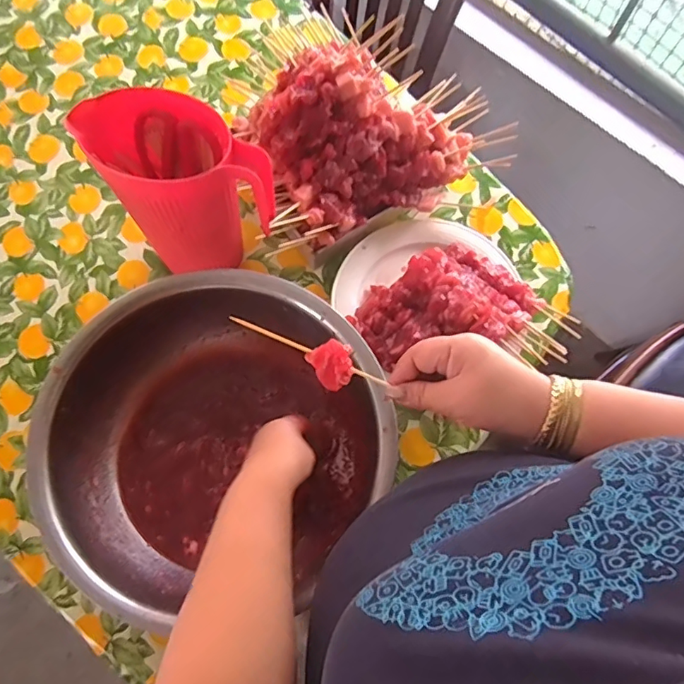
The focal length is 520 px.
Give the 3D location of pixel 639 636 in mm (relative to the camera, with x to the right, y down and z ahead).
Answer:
(102, 102, 179)

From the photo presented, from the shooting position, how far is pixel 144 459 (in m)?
0.607

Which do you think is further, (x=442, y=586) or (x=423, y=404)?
(x=423, y=404)

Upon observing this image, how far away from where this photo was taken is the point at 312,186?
0.666 m

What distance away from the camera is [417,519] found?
353mm

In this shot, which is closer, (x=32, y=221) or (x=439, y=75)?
(x=32, y=221)

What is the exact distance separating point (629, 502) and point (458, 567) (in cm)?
8.0

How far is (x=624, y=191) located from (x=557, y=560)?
109.3cm

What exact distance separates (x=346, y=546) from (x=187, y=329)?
0.369m

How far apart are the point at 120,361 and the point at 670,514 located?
1.914ft

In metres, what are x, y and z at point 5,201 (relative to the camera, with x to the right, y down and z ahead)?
(-0.489, -0.201, 0.735)

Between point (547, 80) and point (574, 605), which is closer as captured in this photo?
point (574, 605)

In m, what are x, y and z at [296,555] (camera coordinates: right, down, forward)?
(-0.051, 0.234, 0.546)

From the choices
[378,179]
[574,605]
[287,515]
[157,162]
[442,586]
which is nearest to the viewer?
[574,605]

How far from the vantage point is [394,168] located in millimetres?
681

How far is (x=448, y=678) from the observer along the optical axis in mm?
188

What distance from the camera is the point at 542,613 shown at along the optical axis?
20.0cm

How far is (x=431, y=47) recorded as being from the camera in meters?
1.120

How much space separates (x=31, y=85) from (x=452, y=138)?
2.114 feet

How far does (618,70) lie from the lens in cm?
107.3

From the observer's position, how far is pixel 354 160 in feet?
2.171

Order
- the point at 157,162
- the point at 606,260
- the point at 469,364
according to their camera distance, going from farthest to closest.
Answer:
the point at 606,260, the point at 157,162, the point at 469,364

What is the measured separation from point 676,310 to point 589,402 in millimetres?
990
